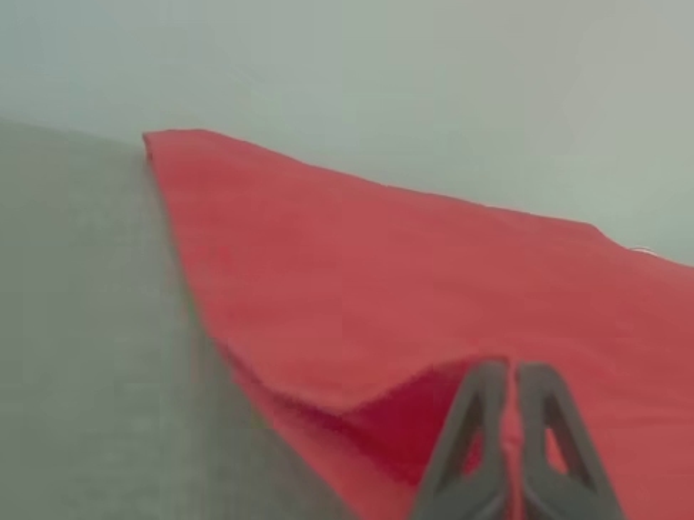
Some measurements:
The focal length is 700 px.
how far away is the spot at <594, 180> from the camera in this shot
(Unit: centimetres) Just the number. 47.7
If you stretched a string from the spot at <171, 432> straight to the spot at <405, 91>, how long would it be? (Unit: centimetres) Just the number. 31.4
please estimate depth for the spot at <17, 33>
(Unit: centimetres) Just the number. 45.0
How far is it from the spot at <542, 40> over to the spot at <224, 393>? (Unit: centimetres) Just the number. 32.4
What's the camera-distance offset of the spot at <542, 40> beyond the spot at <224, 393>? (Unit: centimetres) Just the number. 21.7
